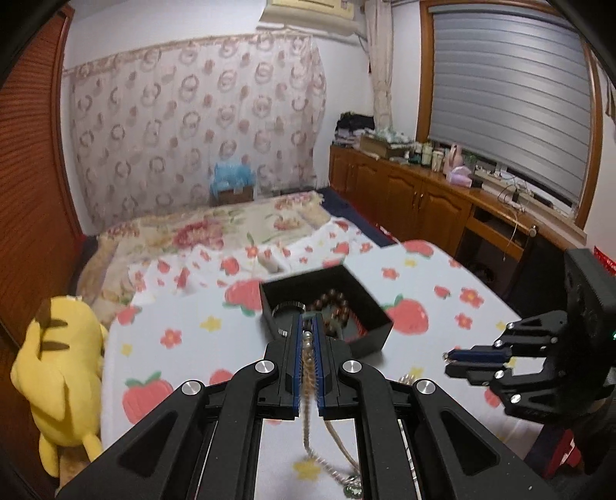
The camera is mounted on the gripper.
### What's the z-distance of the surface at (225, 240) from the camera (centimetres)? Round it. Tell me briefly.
106 cm, roughly.

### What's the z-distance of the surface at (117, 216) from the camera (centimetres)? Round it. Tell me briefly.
157 cm, roughly.

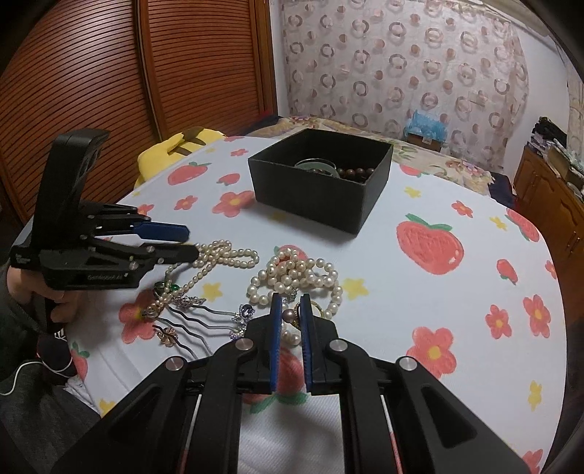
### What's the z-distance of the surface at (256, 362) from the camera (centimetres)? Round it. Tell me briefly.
7 cm, roughly.

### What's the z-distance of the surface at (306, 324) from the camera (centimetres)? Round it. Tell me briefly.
9 cm, roughly.

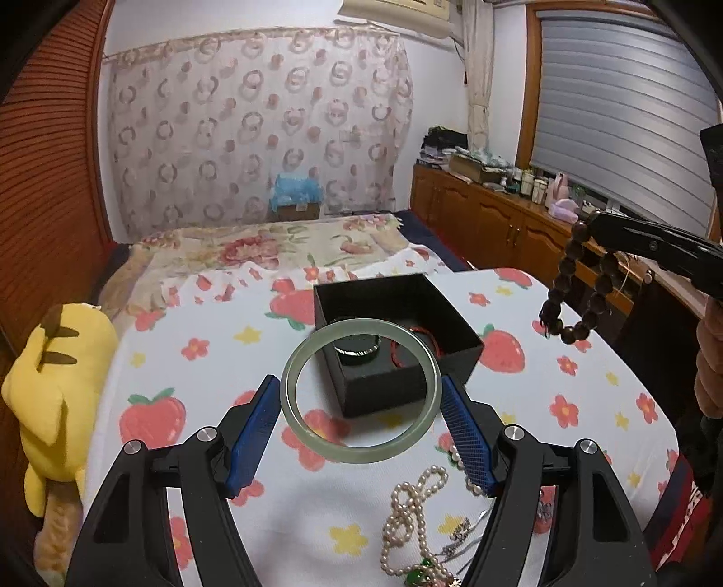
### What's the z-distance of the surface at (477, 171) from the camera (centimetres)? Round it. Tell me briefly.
150 cm, roughly.

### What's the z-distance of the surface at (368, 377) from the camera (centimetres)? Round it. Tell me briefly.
20 cm, roughly.

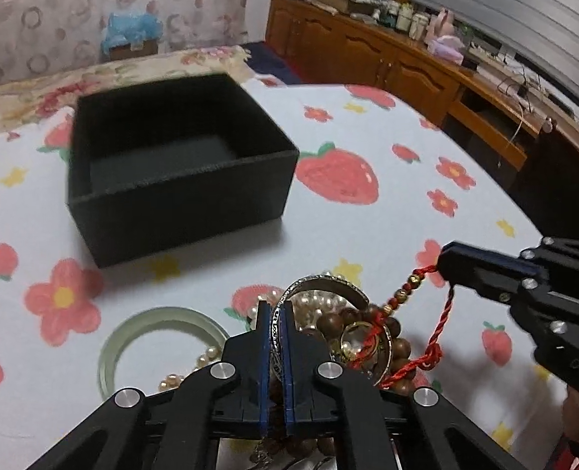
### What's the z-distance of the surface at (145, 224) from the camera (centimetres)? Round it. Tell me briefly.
15 cm, roughly.

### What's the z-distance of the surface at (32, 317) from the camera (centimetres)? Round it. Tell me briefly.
13 cm, roughly.

